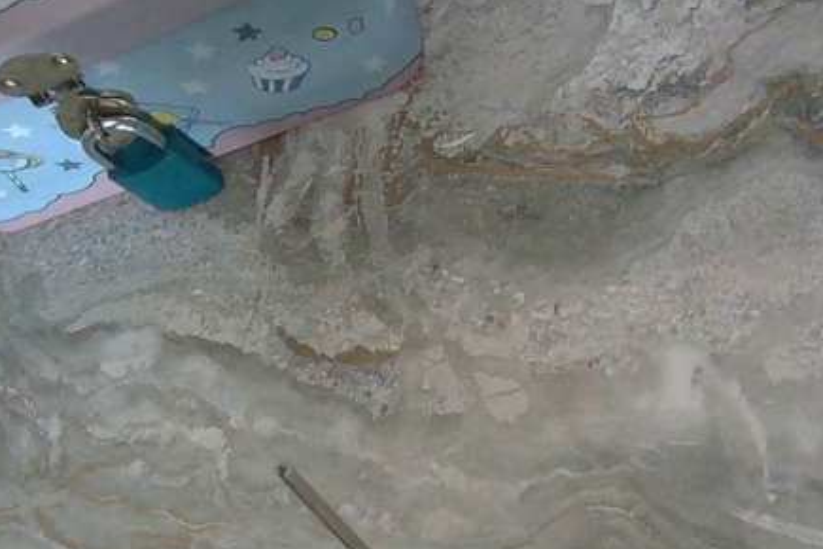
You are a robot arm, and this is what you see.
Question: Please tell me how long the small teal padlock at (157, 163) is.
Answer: about 1.7 inches

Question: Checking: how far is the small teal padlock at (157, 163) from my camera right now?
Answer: about 8.5 inches

